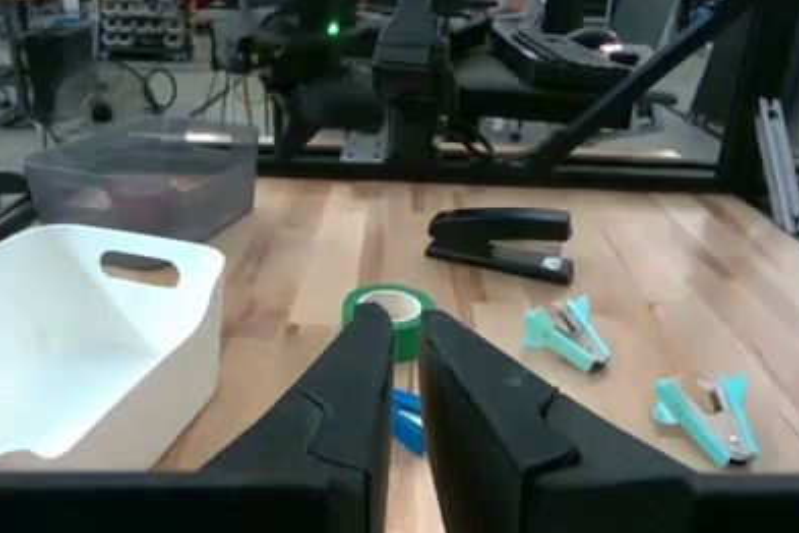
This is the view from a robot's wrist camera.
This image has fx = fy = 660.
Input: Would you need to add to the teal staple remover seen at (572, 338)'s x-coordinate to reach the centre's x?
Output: No.
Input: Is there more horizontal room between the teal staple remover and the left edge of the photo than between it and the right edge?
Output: Yes.
